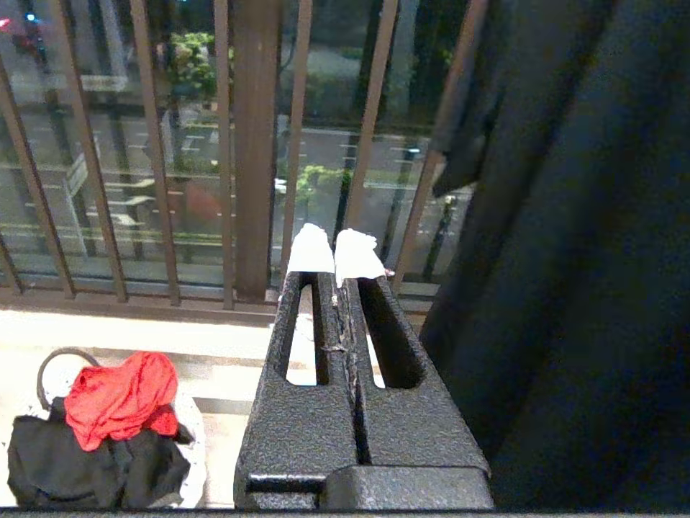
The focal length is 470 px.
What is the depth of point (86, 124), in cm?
88.7
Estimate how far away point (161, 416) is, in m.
0.924
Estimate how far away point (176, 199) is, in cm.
99.9
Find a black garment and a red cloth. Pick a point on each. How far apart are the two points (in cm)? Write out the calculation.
Black garment: at (121, 476), depth ≈ 81.6 cm
Red cloth: at (121, 395), depth ≈ 87.5 cm
Offset in the image plane ≈ 12.9 cm
Depth offset = 87.5 - 81.6 = 5.9 cm
Total distance = sqrt(offset in the image plane^2 + depth offset^2) = sqrt(12.9^2 + 5.9^2) = 14.2 cm
